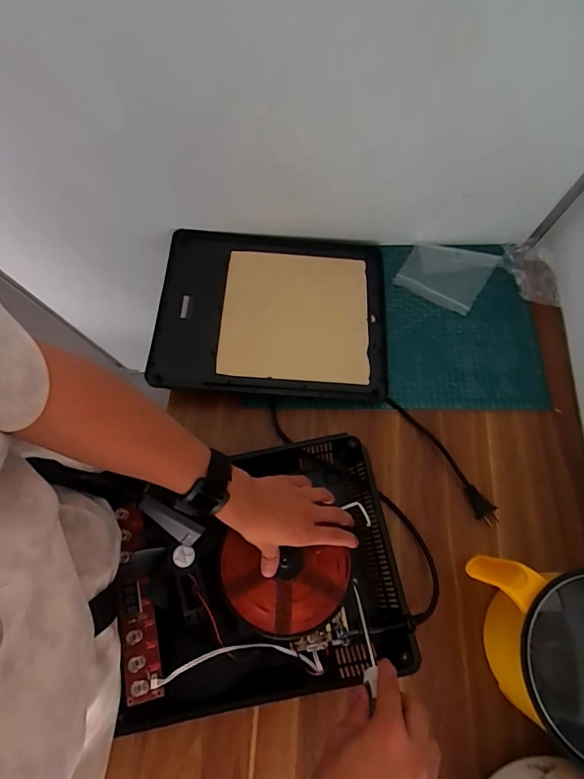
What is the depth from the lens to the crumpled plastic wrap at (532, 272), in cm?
66.8
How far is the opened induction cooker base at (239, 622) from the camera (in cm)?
51.1
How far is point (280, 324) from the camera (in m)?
0.63
